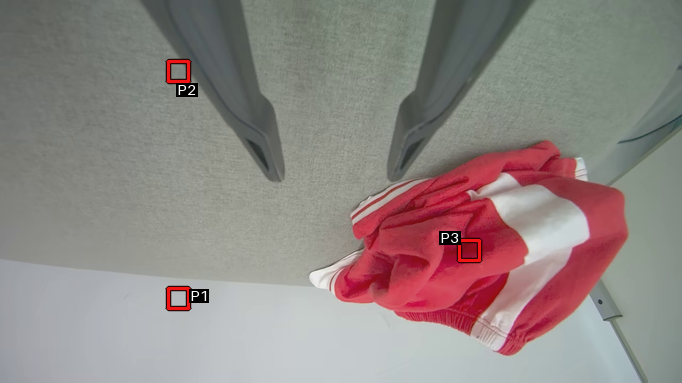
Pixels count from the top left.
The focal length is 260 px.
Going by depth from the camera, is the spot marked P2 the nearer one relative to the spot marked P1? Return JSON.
{"result": true}
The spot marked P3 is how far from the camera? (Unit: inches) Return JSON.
{"result_in": 7}
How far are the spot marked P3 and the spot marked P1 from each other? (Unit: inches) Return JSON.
{"result_in": 24}
